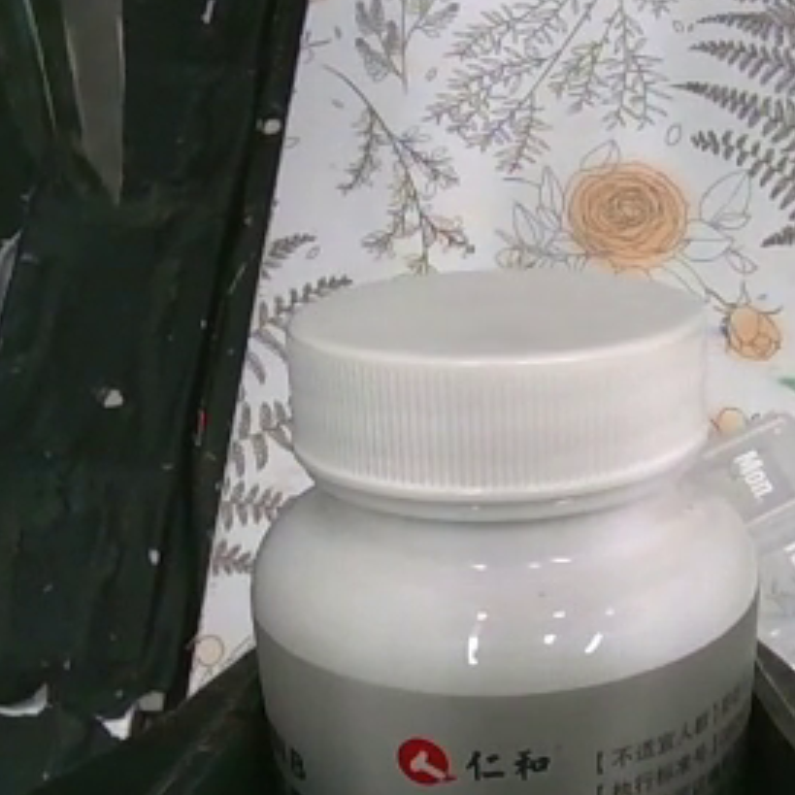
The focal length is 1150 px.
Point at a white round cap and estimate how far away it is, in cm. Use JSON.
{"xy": [447, 385], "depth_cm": 9.1}
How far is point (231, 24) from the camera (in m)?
0.391
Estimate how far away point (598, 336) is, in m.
0.095
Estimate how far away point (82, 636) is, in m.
0.317
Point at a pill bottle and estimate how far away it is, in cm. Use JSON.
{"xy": [505, 601], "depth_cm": 9.5}
